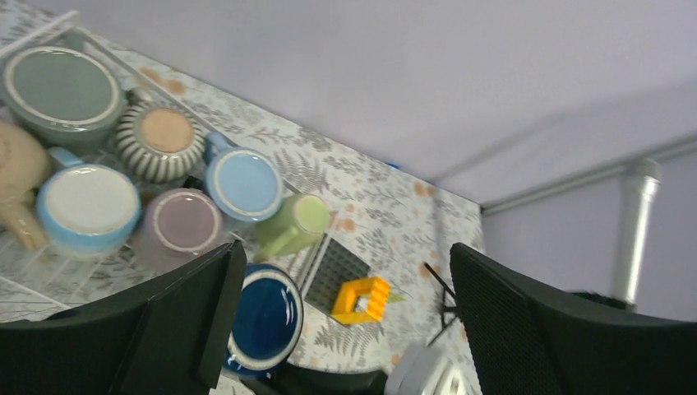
What is the true 3D distance from the dish rack at (52, 281) to the pale green mug at (296, 226), in meters? Use a full sentence. A string stretched from the dish rack at (52, 281) to the pale green mug at (296, 226) would measure 0.289 metres.
I'm curious how long the light blue mug at (242, 184) is. (Unit: meters) Use a full sentence. The physical length of the light blue mug at (242, 184) comes to roughly 0.134 metres.
What's the grasp width for the light blue mug at (242, 184), in meters? Use a full sentence. For the light blue mug at (242, 184), the width is 0.093 metres.
Width of the pale green mug at (296, 226) please. (Unit: meters) Use a full sentence. Width-wise, the pale green mug at (296, 226) comes in at 0.063 metres.
